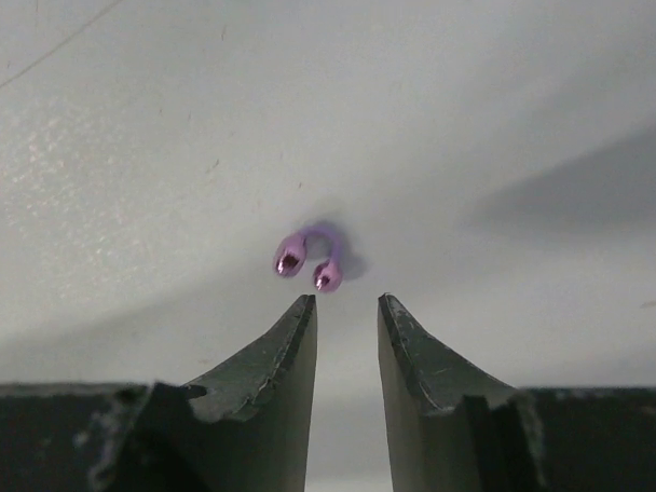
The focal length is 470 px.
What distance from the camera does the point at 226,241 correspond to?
20.7cm

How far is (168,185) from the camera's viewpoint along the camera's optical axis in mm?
201

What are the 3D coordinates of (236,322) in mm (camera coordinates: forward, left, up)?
(226, 44, -37)

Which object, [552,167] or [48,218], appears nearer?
[552,167]

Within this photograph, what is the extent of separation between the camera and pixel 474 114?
16.3cm

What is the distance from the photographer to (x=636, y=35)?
0.14m

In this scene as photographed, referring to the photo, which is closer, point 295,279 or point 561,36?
point 561,36

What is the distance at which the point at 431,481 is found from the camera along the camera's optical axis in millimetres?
61

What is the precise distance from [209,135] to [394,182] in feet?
0.25

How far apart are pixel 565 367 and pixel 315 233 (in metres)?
0.12

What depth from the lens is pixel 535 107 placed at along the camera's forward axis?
0.16 metres

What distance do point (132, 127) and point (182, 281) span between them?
7.2cm

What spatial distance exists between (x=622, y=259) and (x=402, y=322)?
11.4cm

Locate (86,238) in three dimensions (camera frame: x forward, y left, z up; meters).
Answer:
(0.223, 0.114, 0.003)

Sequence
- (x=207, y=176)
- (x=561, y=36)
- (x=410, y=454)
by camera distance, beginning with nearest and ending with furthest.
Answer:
(x=410, y=454), (x=561, y=36), (x=207, y=176)

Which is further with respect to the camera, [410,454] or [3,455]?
[410,454]

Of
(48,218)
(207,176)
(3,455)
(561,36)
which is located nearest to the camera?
(3,455)

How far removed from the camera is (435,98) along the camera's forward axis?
163 mm

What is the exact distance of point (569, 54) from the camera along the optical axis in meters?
0.15

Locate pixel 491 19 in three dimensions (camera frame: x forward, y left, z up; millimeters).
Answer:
(149, -53, 74)

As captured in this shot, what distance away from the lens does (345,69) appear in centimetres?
16.5

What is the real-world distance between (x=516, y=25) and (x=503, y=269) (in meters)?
0.09
